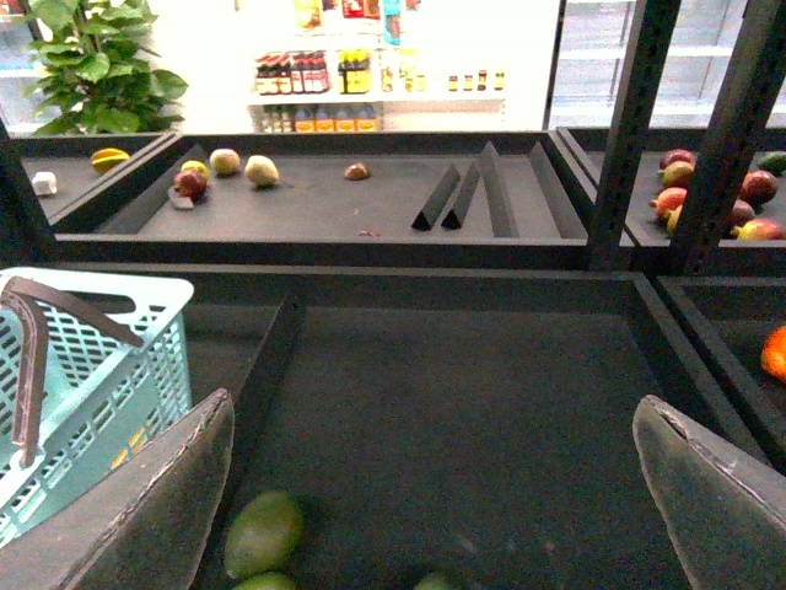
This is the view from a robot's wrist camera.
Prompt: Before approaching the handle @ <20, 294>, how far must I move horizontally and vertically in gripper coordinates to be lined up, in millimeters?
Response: 267 mm left, then 94 mm down

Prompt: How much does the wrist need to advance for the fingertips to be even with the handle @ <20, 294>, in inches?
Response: roughly 8.5 in

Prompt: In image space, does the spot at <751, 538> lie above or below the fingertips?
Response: below

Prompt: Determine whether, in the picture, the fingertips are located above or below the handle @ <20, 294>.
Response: below

